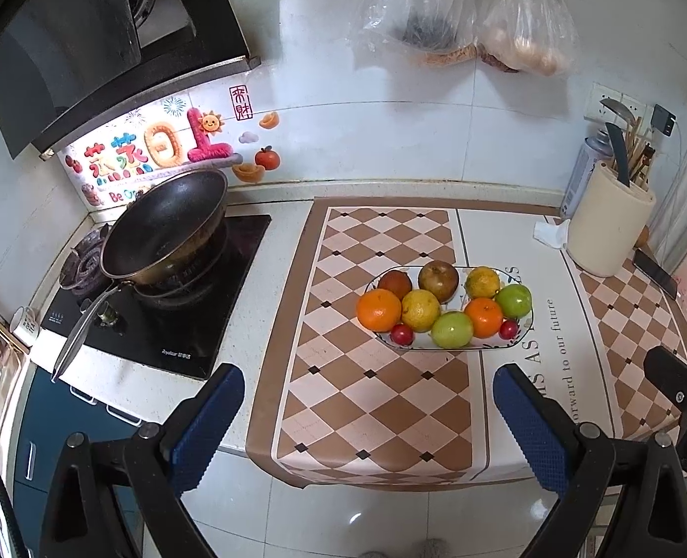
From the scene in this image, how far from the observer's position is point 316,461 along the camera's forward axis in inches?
14.00

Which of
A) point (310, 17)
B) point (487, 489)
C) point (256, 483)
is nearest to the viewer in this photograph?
point (310, 17)

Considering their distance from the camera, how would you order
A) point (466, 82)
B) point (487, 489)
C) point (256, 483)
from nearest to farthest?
point (466, 82) → point (487, 489) → point (256, 483)

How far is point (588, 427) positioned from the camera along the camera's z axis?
0.061 meters

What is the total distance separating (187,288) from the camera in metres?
0.524

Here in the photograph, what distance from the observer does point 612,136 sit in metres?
0.332

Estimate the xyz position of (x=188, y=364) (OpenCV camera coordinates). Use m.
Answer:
(-0.270, 0.147, 0.464)

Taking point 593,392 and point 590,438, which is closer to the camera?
point 590,438

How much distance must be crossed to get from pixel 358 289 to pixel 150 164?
0.674 metres

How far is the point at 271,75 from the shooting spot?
497 mm

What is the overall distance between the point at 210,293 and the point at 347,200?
373 mm

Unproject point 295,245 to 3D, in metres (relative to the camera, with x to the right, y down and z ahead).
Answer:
(-0.100, -0.070, 0.624)

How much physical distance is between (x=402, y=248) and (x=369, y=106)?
0.969 feet

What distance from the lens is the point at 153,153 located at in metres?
0.654

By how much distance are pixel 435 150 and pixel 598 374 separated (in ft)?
1.790

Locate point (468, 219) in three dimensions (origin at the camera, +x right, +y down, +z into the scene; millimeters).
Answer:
(273, -132, 621)

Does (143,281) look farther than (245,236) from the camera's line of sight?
No

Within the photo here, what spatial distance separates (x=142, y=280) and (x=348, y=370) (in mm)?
375

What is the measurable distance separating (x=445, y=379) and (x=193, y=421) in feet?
1.300

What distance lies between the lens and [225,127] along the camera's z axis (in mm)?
596

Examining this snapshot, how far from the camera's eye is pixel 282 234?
652mm

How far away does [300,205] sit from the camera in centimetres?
71.2

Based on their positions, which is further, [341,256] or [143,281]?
[341,256]
